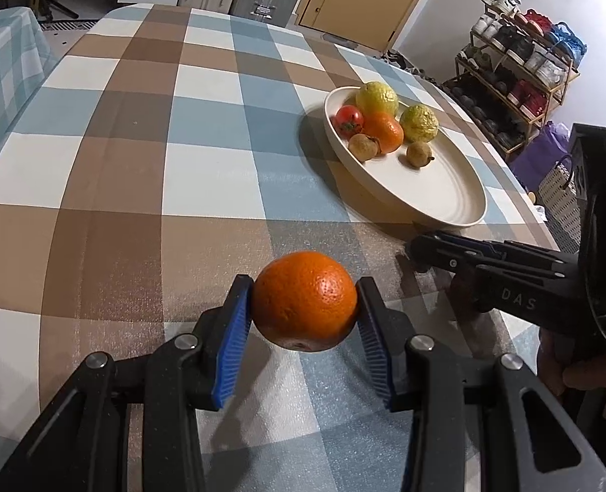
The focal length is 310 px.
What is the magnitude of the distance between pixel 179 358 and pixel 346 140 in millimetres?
300

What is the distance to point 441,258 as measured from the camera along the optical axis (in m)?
0.227

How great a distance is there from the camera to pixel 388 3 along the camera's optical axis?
2301mm

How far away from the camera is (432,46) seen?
7.870 ft

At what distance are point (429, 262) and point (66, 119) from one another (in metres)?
0.340

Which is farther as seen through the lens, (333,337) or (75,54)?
(75,54)

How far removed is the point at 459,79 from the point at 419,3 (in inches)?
53.77

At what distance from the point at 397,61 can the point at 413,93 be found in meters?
2.489

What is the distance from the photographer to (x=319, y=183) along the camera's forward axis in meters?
0.274

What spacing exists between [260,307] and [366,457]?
0.132 metres

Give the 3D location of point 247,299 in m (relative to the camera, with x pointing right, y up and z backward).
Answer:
(-0.020, -0.020, -0.112)

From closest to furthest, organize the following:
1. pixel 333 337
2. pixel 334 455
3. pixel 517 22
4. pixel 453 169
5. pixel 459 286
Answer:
pixel 333 337, pixel 334 455, pixel 459 286, pixel 453 169, pixel 517 22

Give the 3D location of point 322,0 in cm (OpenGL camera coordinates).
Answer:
(17.7, 222.9, -216.2)

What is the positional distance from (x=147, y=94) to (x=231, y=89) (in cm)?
9.8

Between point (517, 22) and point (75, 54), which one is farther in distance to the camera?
point (517, 22)

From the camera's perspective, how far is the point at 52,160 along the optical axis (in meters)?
0.172

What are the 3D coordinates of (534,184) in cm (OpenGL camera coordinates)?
(131.5, 29.9, -135.7)

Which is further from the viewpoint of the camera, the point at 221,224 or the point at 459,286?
the point at 459,286

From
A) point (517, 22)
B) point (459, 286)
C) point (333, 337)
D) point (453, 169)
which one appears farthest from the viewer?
point (517, 22)

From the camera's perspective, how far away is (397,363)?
0.247 feet

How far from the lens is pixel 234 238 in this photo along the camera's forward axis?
209 mm

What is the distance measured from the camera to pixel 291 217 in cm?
23.9

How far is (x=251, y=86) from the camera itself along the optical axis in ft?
1.072
